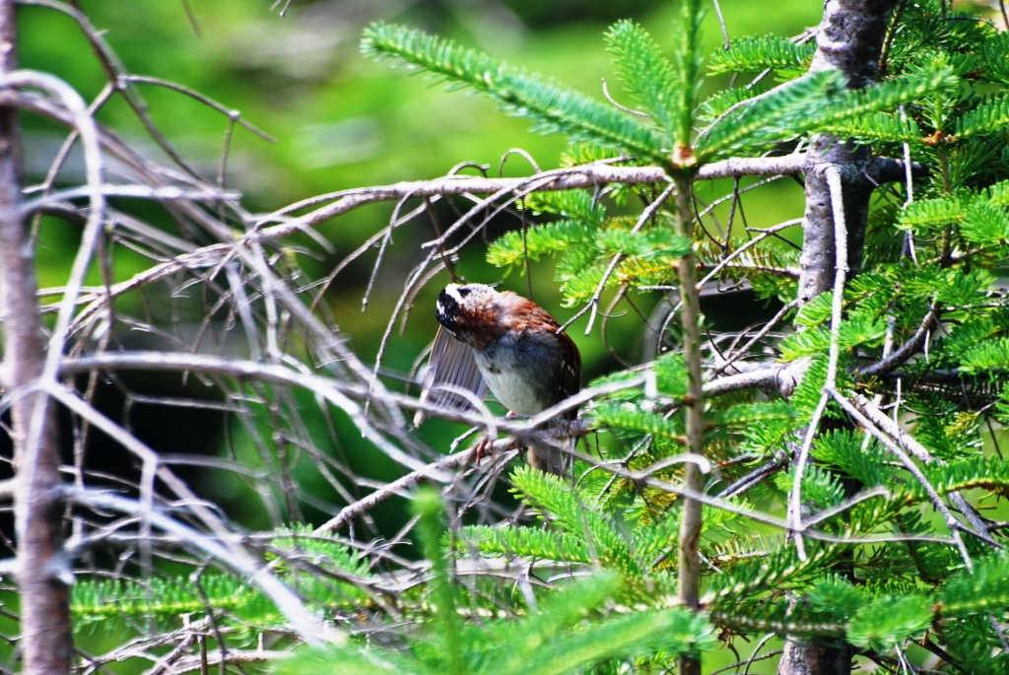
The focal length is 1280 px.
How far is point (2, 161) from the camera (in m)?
0.379
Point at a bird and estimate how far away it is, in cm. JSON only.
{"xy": [501, 359], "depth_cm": 68.2}
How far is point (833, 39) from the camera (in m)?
0.472
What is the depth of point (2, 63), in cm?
38.3
